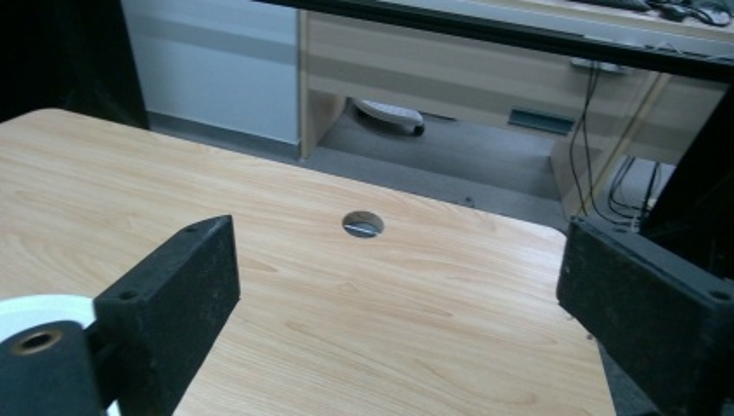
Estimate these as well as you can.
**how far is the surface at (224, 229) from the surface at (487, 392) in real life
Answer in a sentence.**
My estimate is 0.9 ft.

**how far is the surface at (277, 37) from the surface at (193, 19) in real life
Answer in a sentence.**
My estimate is 1.1 ft.

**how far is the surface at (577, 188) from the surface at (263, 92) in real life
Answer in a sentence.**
My estimate is 4.2 ft.

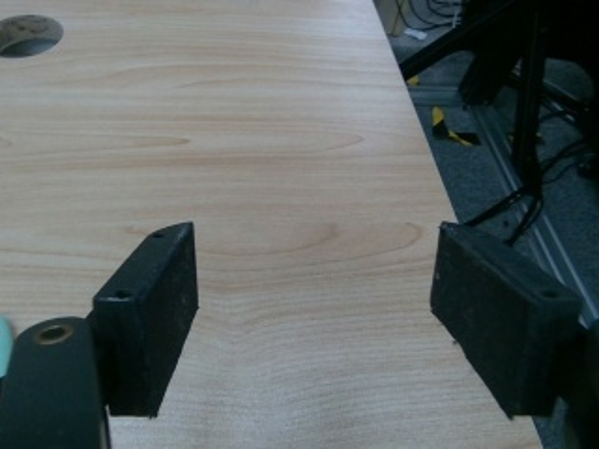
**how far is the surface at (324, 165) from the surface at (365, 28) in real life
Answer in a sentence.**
My estimate is 0.5 ft.

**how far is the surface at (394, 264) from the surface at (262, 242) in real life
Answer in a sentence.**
My estimate is 0.2 ft.

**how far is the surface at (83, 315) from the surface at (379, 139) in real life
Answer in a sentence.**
My estimate is 0.6 ft.

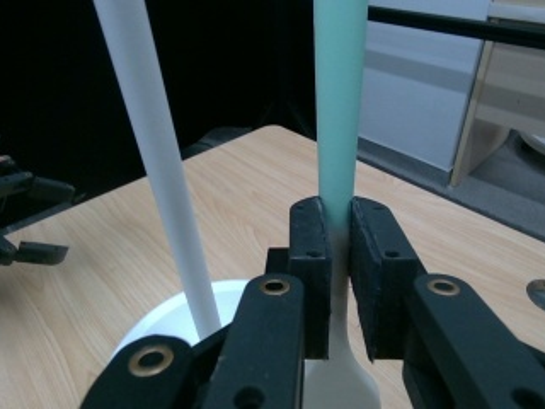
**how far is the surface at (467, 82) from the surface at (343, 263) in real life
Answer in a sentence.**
My estimate is 4.7 ft.

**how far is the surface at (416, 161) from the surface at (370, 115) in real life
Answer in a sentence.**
My estimate is 1.0 ft.

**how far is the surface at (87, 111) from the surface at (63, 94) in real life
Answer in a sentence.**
My estimate is 0.3 ft.

